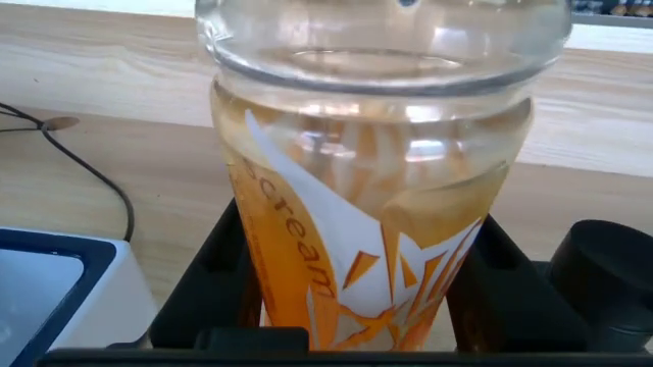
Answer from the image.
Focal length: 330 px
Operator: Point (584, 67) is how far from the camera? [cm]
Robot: ~34.0cm.
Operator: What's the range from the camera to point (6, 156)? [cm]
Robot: ~37.1cm.
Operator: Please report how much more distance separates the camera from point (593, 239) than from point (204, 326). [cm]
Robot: ~4.3cm.
